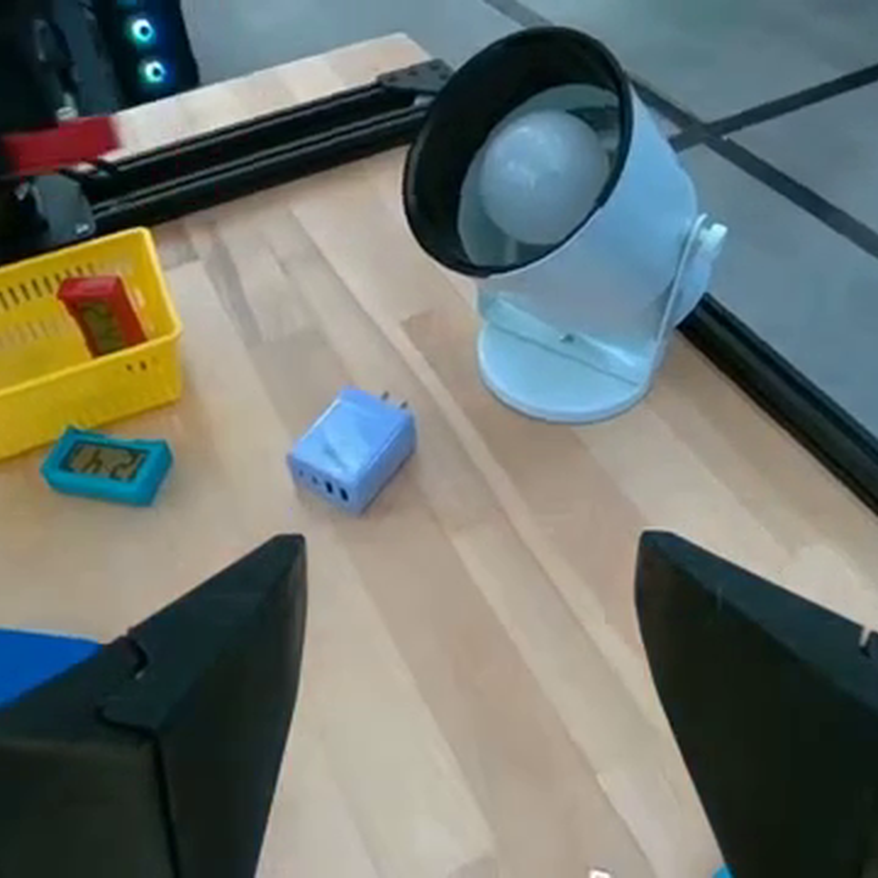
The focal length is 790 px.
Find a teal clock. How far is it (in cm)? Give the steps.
Location: (106, 464)
Endpoints: (45, 460), (166, 475)
Apparent size = sqrt((166 - 45)**2 + (475 - 460)**2) = 122 px
Physical size ~ 6.8 cm
Depth = focal length * physical size / apparent size = 790 * 6.8 / 122 = 44.0 cm
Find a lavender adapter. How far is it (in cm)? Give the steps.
Location: (354, 449)
Endpoints: (317, 491), (394, 399)
Apparent size = sqrt((394 - 317)**2 + (491 - 399)**2) = 120 px
Physical size ~ 6.3 cm
Depth = focal length * physical size / apparent size = 790 * 6.3 / 120 = 41.5 cm
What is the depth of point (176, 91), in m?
2.406
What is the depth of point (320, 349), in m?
0.493
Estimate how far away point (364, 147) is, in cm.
63.1
